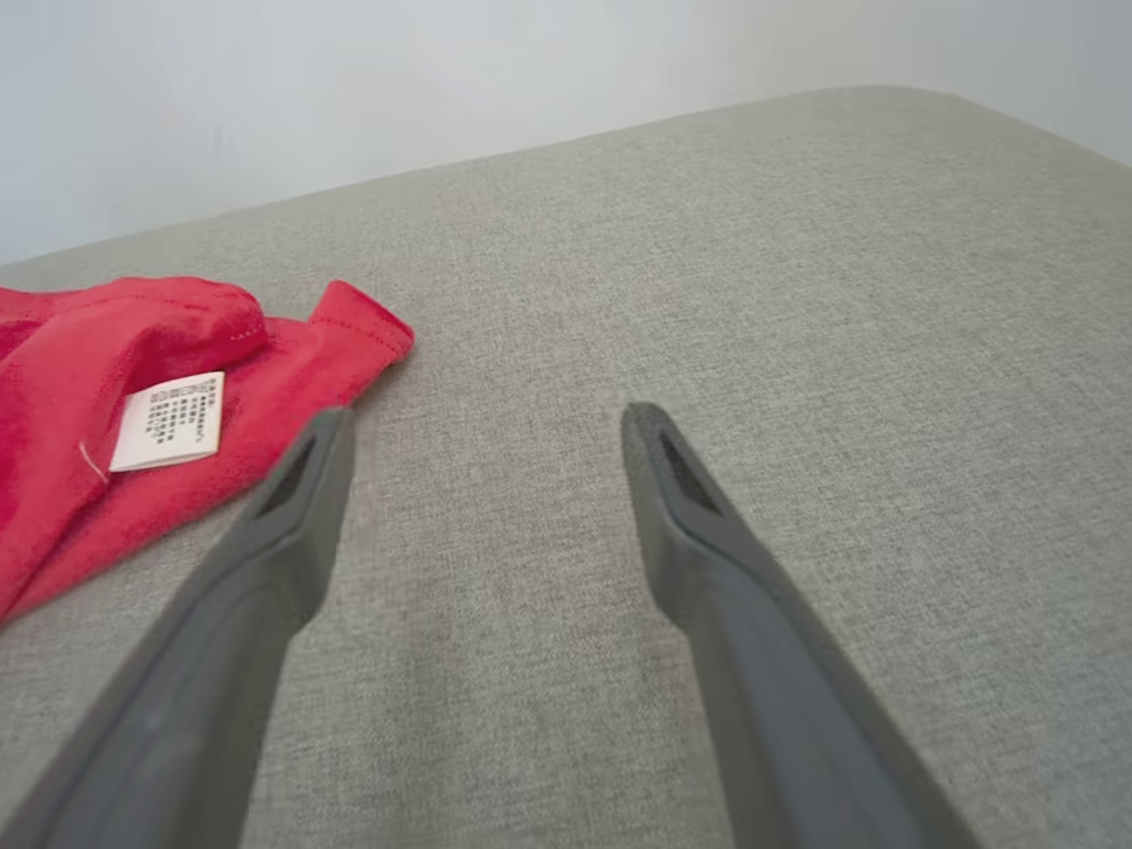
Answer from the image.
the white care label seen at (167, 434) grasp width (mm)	30
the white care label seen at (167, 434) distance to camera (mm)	190
